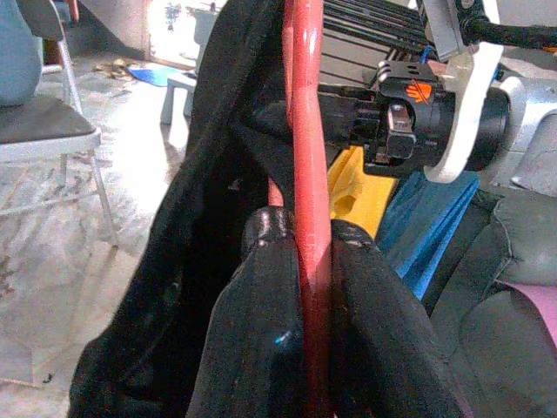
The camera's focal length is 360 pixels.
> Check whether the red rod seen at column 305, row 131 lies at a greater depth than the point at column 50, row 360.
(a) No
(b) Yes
a
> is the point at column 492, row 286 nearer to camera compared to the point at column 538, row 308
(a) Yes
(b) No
b
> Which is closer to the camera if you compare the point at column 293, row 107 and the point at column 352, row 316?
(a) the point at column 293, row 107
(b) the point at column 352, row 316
b
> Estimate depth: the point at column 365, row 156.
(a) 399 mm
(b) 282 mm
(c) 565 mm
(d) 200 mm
d
